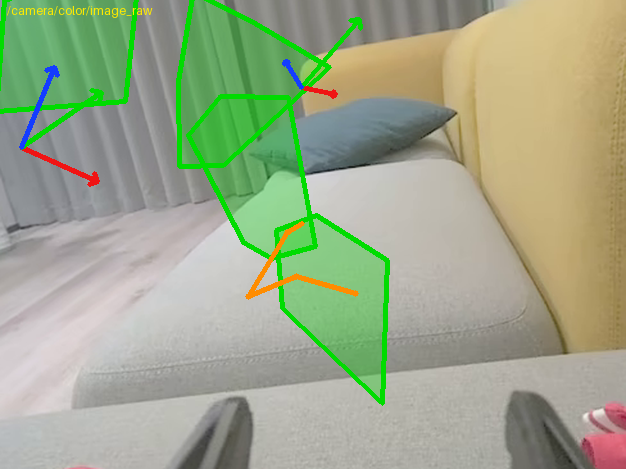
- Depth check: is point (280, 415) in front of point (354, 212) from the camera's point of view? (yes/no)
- Yes
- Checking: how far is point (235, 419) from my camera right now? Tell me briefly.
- From where the picture was taken, point (235, 419) is about 9.9 centimeters away.
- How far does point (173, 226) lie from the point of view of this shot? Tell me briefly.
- Relative to the camera, point (173, 226) sits at a depth of 343.1 centimeters.
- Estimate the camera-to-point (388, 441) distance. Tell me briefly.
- In camera coordinates, point (388, 441) has a depth of 36.5 centimeters.
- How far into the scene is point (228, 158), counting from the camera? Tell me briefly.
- In this image, the depth of point (228, 158) is roughly 405.7 centimeters.
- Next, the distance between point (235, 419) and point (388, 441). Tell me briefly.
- Taking depth into account, point (235, 419) and point (388, 441) are 28.8 centimeters apart.
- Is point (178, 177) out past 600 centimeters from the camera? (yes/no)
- No
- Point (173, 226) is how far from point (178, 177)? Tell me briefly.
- Taking depth into account, point (178, 177) and point (173, 226) are 76.9 centimeters apart.
